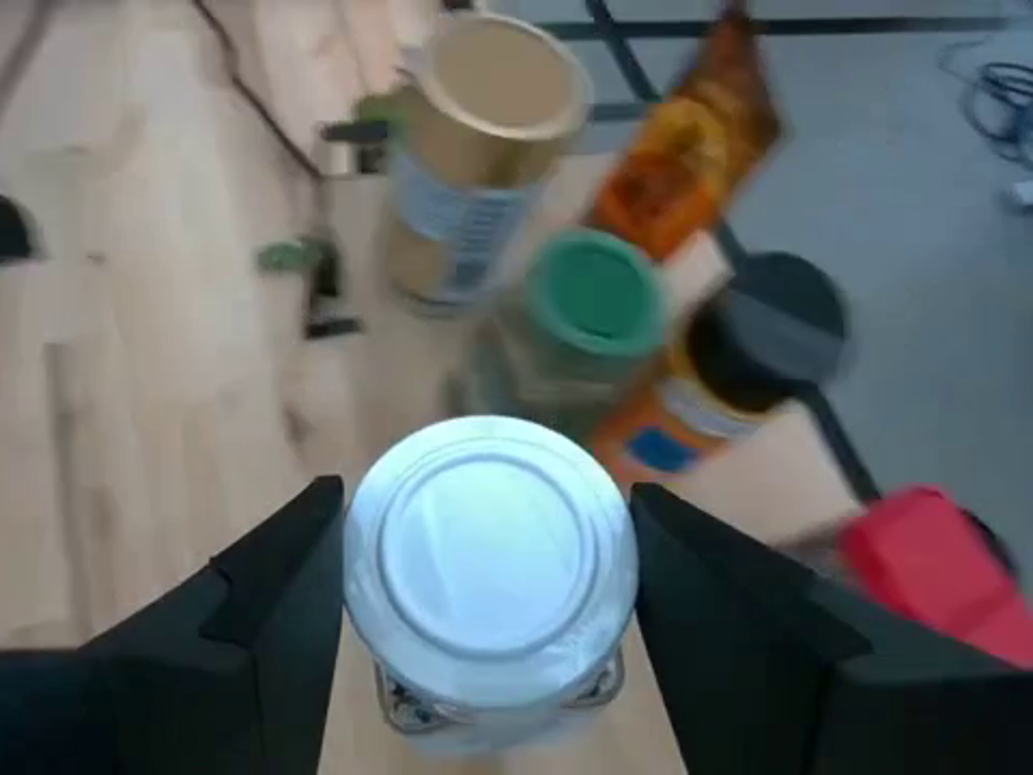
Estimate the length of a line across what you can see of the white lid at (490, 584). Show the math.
Actual size: about 4.2 cm
Endpoints: (490, 418), (490, 707)
Size in pixels = 707 - 418 = 289 px
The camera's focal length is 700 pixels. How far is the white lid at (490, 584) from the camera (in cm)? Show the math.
Depth = focal length * actual size / size in pixels = 700 * 4.2 / 289 = 10.2 cm
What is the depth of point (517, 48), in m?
0.236
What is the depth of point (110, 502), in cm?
39.2
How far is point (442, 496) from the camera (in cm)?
10.5
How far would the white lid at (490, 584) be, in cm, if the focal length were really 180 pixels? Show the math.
Depth = focal length * actual size / size in pixels = 180 * 4.2 / 289 = 2.6 cm
